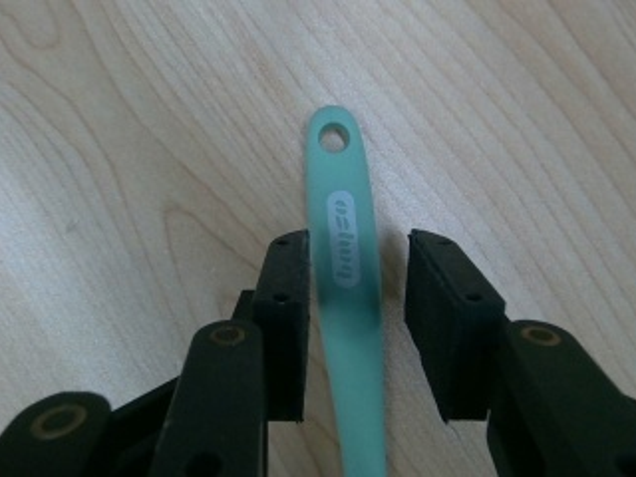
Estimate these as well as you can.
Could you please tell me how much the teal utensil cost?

Sorry, I can't tell from a photo.

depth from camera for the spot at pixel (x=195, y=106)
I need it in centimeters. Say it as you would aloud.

Twelve centimetres

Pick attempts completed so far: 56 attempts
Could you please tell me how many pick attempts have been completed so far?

So far, 56 pick attempts have been completed.

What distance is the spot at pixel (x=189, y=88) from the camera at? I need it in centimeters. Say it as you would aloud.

Twelve centimetres

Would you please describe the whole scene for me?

A teal handle with a rounded end and a small hole lies on a light wood-grain surface. It has a pale oval label with lettering on it. Two black gripper jaws are positioned on either side of it.

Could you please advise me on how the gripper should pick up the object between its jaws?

Close gently on both sides, then lift.

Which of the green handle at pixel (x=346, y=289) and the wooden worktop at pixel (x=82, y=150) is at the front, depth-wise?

The green handle

